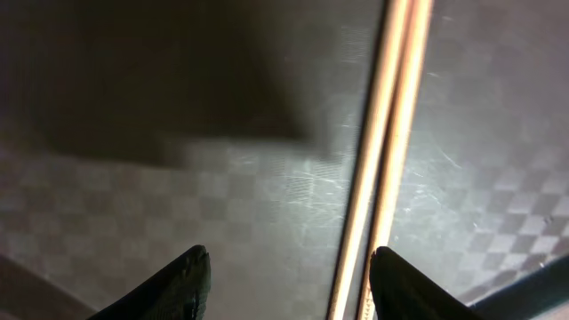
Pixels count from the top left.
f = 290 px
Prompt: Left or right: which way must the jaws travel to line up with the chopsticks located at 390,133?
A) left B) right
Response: B) right

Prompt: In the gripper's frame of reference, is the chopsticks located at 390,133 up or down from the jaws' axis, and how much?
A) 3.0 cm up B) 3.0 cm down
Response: A) 3.0 cm up

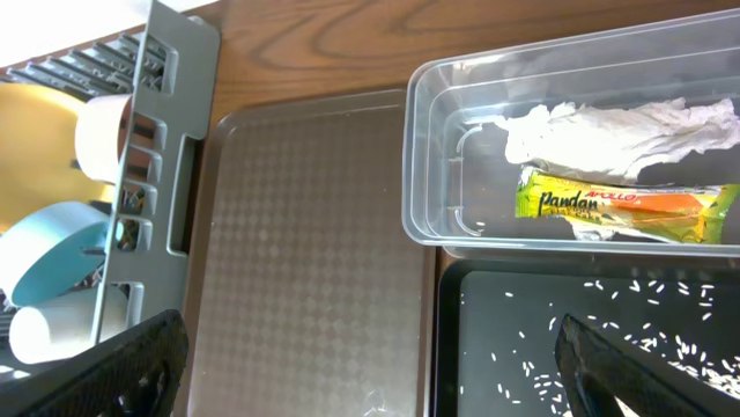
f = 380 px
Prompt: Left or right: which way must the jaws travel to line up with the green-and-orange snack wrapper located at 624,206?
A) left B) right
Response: B) right

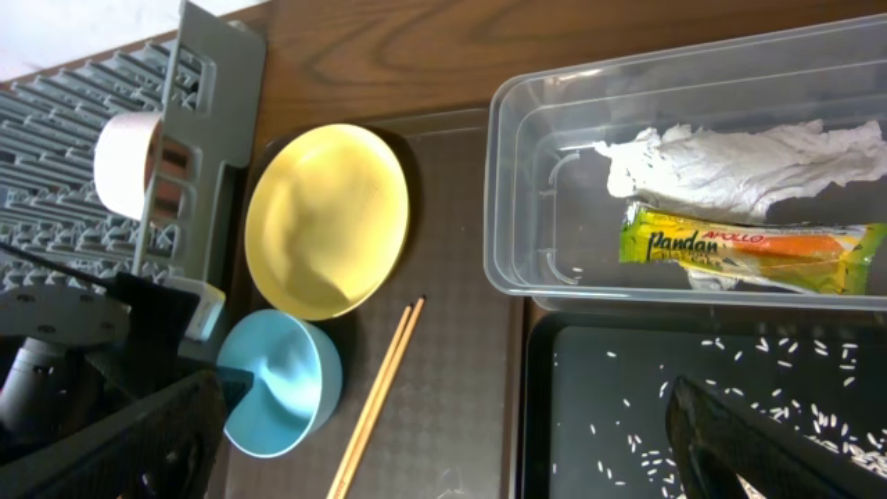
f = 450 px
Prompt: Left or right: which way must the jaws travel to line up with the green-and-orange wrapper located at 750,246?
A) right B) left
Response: A) right

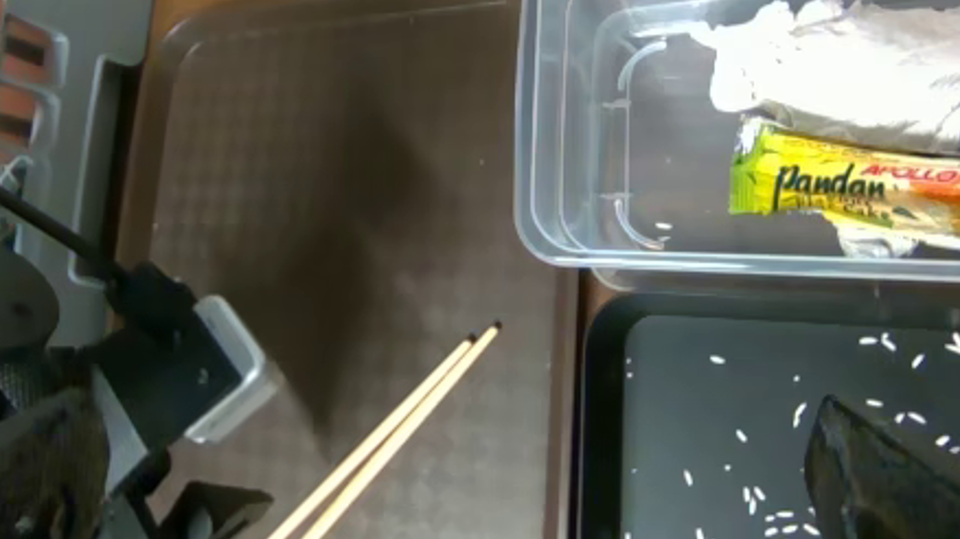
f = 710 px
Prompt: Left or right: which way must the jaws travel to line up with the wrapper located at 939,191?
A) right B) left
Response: A) right

